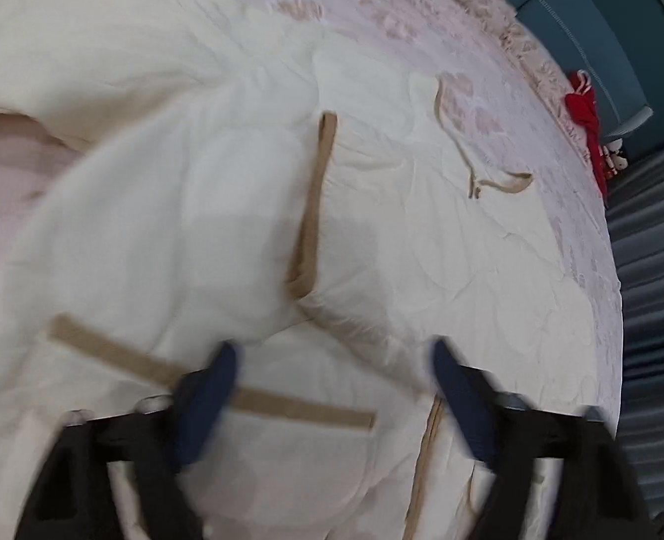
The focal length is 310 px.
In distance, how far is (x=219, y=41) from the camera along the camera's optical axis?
0.473ft

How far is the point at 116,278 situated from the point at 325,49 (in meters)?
0.22

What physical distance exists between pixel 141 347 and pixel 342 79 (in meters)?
0.22

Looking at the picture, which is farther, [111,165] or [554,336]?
[554,336]

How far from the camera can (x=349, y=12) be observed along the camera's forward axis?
295mm

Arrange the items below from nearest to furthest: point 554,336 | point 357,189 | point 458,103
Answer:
point 357,189 → point 554,336 → point 458,103

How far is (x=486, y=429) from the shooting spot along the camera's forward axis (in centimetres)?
6.9

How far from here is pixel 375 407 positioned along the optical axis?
150mm

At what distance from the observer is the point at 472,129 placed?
13.74 inches

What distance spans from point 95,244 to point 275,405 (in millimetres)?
103

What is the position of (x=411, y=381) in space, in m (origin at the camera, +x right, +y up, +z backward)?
(0.046, -0.066, -0.168)

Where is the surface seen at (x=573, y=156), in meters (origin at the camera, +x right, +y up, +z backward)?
(0.973, 0.445, -0.884)

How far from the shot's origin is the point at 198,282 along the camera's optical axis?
0.396 ft

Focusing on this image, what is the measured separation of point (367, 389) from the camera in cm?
15.0

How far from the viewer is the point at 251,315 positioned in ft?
0.43

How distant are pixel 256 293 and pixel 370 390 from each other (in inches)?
3.05

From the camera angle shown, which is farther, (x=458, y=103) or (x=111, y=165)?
(x=458, y=103)

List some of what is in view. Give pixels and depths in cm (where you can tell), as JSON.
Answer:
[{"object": "pocket band", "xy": [258, 401]}, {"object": "cream quilted jacket", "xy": [234, 214], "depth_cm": 13.5}]
